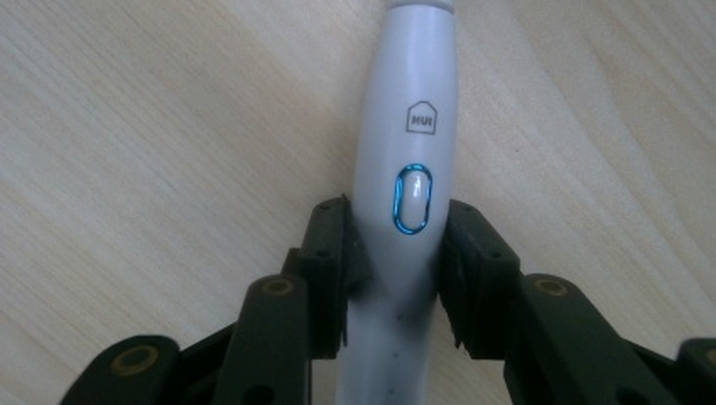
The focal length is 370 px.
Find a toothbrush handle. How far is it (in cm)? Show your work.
Location: (402, 221)
Endpoints: (354, 200), (448, 208)
Size in pixels = sqrt((448 - 354)^2 + (208 - 200)^2) = 94 px
Real size ≈ 2.2 cm
Depth = focal length * real size / size in pixels = 370 * 2.2 / 94 = 8.7 cm
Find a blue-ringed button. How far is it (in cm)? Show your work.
Location: (414, 198)
Endpoints: (409, 234), (415, 165)
Size in pixels = sqrt((415 - 409)^2 + (234 - 165)^2) = 69 px
Real size ≈ 1.6 cm
Depth = focal length * real size / size in pixels = 370 * 1.6 / 69 = 8.6 cm
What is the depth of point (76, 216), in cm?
11.6
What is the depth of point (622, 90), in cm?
10.9
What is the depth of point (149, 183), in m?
0.114
